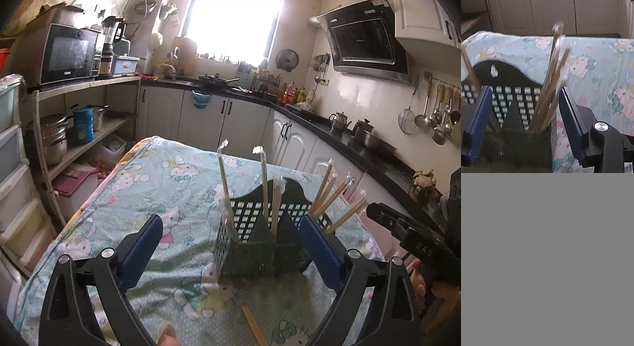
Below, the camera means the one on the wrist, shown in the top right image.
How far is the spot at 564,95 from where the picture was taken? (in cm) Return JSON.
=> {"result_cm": 11.2}
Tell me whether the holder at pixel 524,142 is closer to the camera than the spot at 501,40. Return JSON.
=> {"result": true}
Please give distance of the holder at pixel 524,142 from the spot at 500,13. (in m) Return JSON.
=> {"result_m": 1.690}
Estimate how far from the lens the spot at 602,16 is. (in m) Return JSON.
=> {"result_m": 1.514}
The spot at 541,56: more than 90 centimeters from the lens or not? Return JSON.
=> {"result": false}
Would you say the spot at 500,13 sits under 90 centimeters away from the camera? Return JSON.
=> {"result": false}
